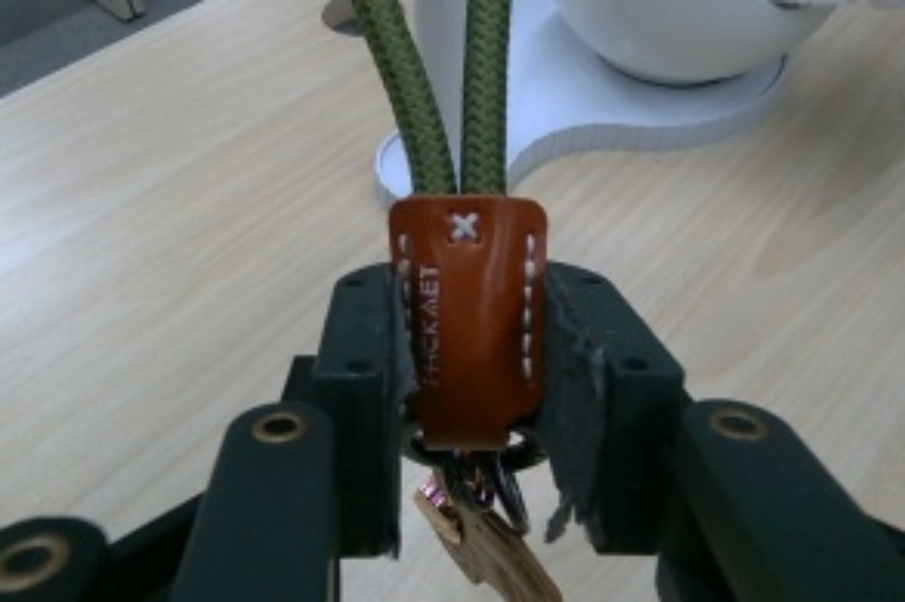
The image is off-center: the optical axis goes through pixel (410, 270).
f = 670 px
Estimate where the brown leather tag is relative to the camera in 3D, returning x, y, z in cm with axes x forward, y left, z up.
(8.6, -0.7, 0.4)
